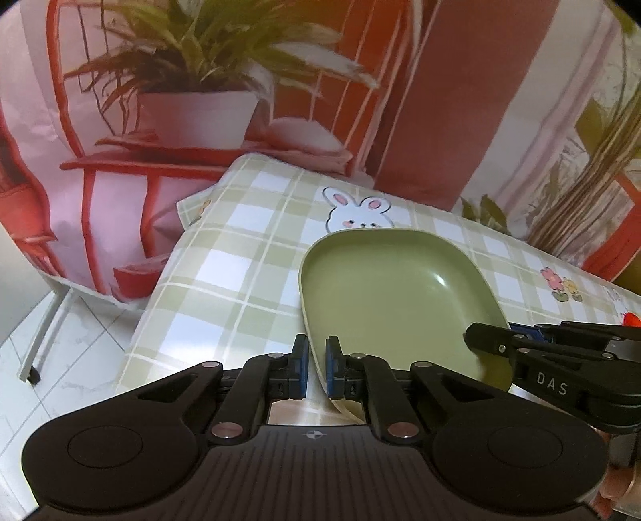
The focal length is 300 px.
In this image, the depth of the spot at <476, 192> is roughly 32.8 centimeters.
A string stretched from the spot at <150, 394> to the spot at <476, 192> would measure 38.1 centimeters.
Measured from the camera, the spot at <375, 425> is 6.3 centimeters away.
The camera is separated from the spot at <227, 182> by 29.3 centimeters.
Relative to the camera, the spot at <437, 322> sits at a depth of 18.6 centimeters.
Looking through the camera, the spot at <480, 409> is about 6.1 centimeters away.
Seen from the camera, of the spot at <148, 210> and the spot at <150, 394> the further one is the spot at <148, 210>.
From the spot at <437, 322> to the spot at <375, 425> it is 14.1 centimeters.
